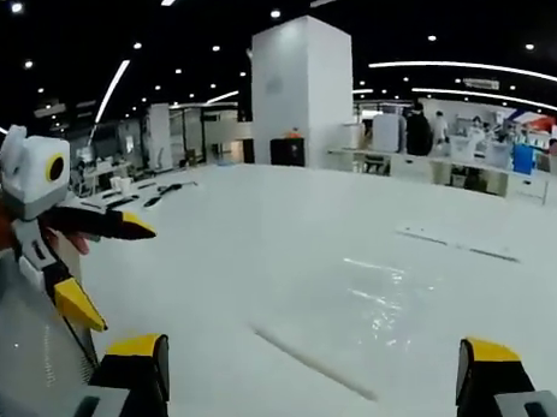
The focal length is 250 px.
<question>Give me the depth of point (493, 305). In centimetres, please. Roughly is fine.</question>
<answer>24 centimeters</answer>
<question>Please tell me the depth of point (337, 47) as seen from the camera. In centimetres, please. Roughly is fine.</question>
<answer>268 centimeters</answer>
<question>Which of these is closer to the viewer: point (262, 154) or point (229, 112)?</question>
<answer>point (262, 154)</answer>
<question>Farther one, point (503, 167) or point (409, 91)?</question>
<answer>point (409, 91)</answer>
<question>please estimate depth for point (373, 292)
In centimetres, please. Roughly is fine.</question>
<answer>33 centimeters</answer>
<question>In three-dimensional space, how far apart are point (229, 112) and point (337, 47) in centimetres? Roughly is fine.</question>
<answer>390 centimeters</answer>
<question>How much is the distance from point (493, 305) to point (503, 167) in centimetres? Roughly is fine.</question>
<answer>228 centimeters</answer>
